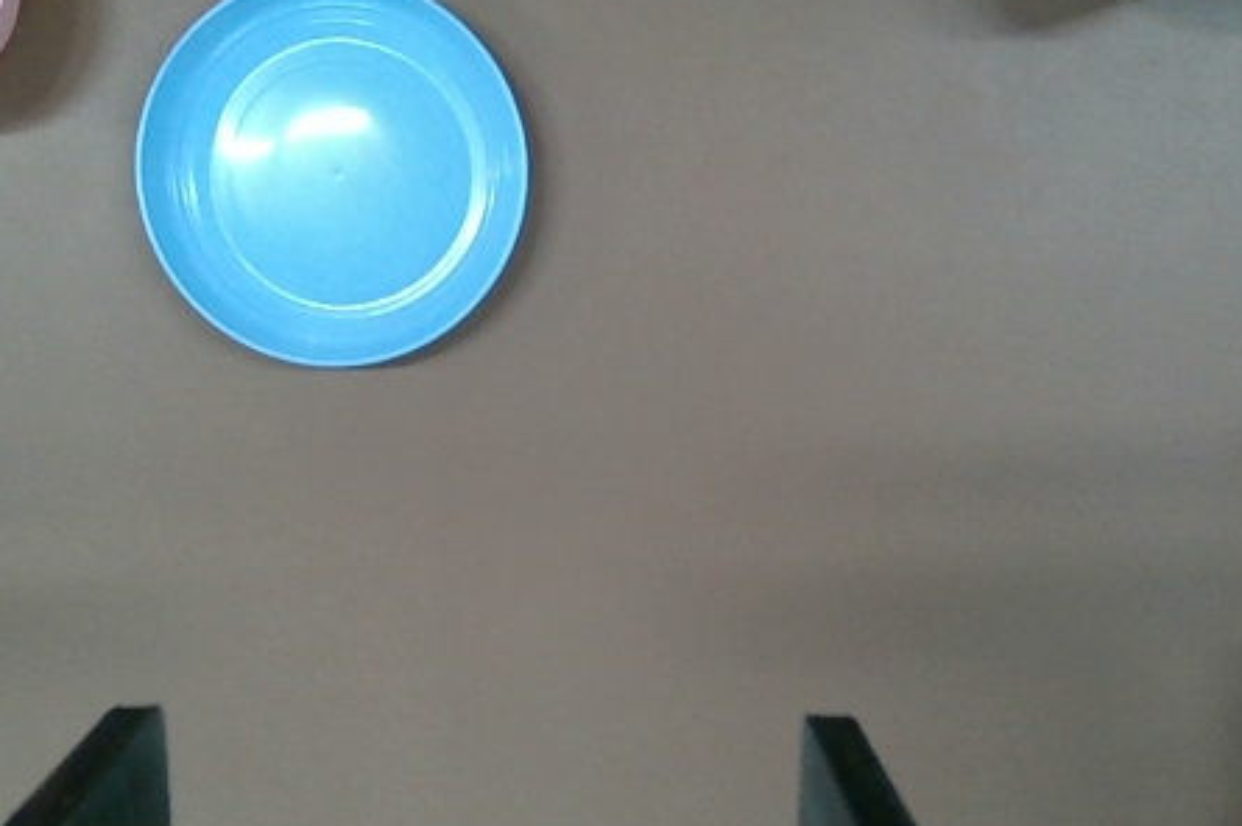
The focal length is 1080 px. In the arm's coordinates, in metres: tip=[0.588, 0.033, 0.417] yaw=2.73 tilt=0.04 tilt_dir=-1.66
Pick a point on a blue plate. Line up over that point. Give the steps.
Blue plate: pixel (330, 146)
Going straight down, the gripper lands at: (549, 401)
Offset right in the image: about -0.111 m
Offset up in the image: about 0.136 m
Image right, in the arm's axes = (cos(yaw), sin(yaw)) = (cos(2.73), sin(2.73)) = (-0.916, 0.400)
Image up, in the arm's axes = (-sin(yaw), cos(yaw)) = (-0.400, -0.916)
Move = offset right * image right + offset up * image up = -0.111 * (-0.916, 0.400) + 0.136 * (-0.400, -0.916) = (0.047, -0.169) m
Goal = tip + move = (0.588, 0.033) + (0.047, -0.169) = (0.635, -0.136) m
Length of the move = sqrt(0.047^2 + (-0.169)^2) = 0.175 m
Lined up before moving (within 0.02 m)? 0.175 >= 0.02, so no
